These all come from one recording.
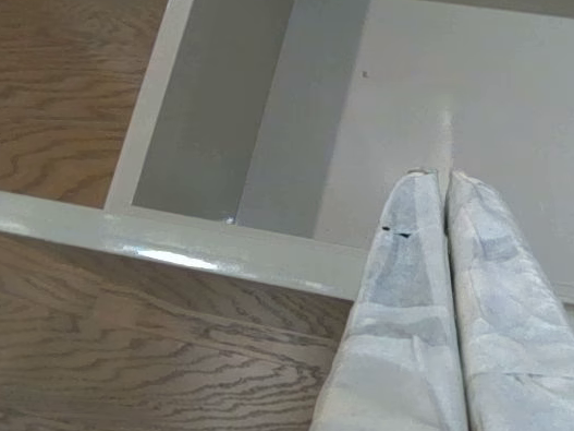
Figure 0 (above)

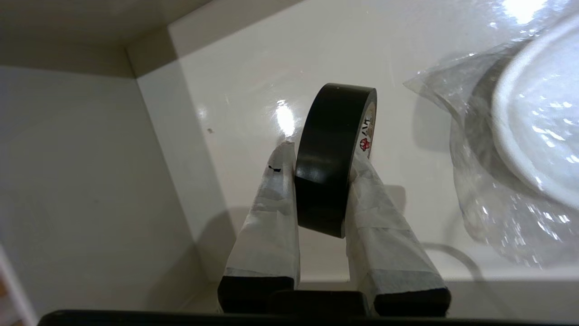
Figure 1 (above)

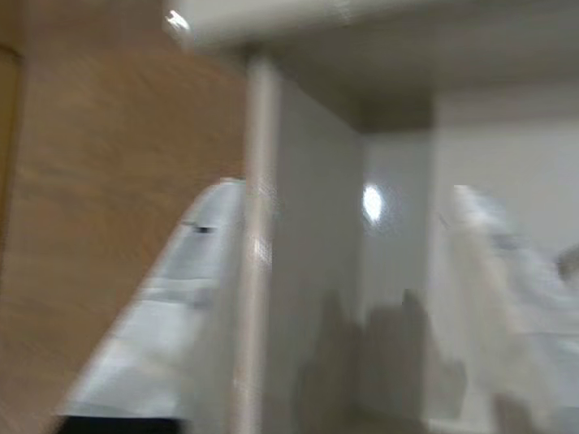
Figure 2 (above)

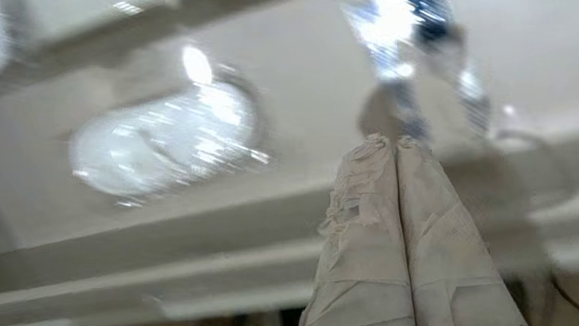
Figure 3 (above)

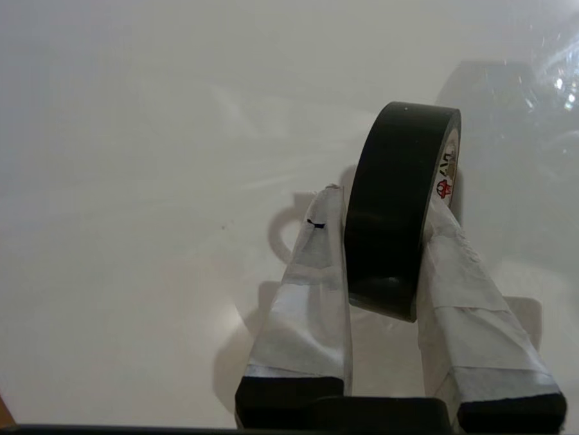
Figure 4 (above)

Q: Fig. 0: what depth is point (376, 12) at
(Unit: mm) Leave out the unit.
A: 569
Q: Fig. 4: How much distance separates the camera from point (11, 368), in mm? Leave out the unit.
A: 296
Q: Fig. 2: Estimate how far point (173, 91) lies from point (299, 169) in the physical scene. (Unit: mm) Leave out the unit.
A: 871
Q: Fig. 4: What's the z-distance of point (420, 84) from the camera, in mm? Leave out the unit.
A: 169
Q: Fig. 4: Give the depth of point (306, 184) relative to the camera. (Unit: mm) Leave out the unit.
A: 196
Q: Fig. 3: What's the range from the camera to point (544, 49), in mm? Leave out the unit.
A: 478
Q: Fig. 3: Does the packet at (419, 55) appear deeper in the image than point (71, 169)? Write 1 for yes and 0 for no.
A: 0
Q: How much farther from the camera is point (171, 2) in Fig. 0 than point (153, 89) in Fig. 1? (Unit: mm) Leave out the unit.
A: 124
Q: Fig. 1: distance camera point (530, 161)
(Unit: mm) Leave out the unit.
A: 177
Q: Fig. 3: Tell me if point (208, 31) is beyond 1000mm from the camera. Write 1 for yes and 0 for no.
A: 0
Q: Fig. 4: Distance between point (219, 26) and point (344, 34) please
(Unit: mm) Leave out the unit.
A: 62
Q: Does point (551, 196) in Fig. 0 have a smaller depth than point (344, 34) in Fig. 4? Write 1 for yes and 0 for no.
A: 0
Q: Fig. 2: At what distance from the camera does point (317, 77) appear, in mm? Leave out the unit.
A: 401
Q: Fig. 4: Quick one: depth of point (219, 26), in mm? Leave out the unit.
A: 202
